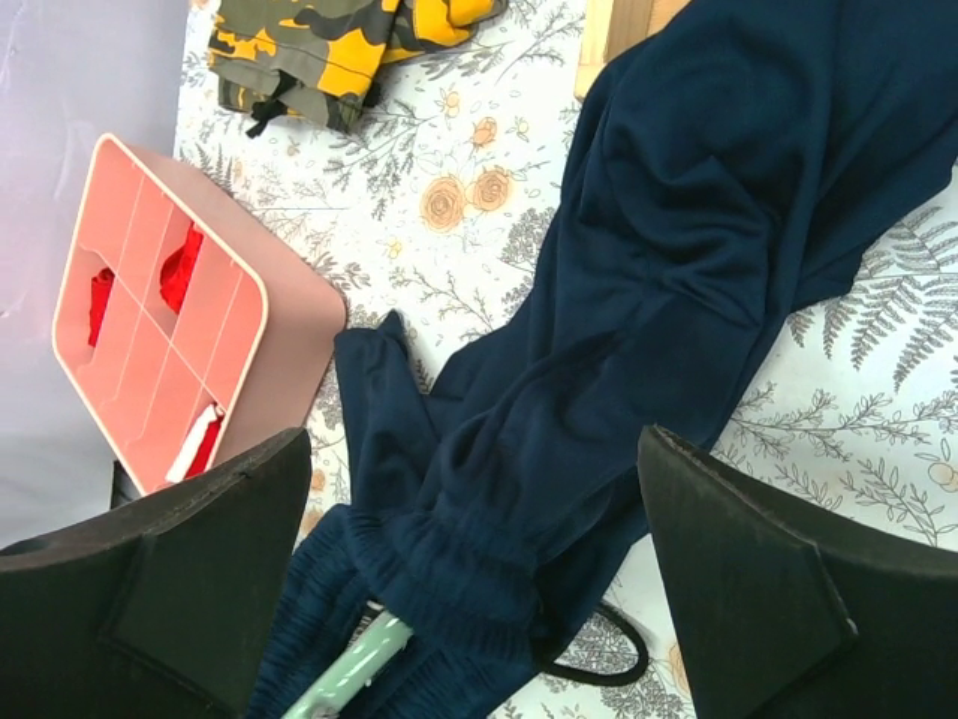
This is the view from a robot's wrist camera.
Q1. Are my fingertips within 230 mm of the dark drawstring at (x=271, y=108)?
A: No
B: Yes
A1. A

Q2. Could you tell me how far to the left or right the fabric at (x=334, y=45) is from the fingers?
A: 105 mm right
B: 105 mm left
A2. B

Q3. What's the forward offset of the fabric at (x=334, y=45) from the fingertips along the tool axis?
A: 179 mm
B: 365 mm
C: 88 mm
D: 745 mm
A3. B

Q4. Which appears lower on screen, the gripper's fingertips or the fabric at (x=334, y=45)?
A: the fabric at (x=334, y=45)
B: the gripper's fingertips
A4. B

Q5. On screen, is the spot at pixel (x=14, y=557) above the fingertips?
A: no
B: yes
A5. A

